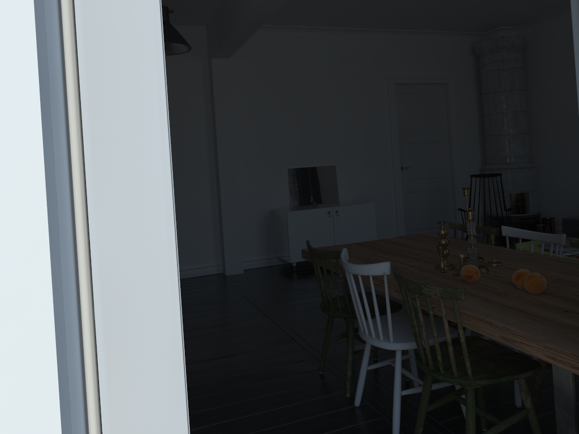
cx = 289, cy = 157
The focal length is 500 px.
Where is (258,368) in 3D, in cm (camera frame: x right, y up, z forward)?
(-20, -138, 324)

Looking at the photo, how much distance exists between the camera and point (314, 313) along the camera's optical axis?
4.31 m

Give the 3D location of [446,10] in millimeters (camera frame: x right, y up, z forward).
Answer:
(1980, 1859, 6282)

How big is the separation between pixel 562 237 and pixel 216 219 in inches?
169

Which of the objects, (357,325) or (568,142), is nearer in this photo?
(357,325)

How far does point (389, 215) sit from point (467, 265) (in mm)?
4807

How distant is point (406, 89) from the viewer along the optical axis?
7324 mm

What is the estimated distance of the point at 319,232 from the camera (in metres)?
6.10

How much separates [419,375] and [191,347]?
168 centimetres

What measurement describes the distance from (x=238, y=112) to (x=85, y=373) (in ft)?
20.1

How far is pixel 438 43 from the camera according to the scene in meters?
7.48

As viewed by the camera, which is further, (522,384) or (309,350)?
(309,350)

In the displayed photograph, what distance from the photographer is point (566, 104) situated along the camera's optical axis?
6.84 metres

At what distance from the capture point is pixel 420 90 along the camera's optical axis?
741 cm

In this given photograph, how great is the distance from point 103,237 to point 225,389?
119 inches

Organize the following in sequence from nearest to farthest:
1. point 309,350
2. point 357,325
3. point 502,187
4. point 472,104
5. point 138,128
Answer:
point 138,128 → point 309,350 → point 357,325 → point 502,187 → point 472,104

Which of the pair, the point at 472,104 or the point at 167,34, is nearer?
the point at 167,34

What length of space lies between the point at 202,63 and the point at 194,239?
2193 millimetres

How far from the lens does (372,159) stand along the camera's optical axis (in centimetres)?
703

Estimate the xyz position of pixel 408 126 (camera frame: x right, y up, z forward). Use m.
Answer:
(1.75, 0.46, 7.31)

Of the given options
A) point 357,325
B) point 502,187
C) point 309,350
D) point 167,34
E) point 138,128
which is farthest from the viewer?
point 502,187

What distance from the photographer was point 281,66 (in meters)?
6.59

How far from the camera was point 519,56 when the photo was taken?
283 inches
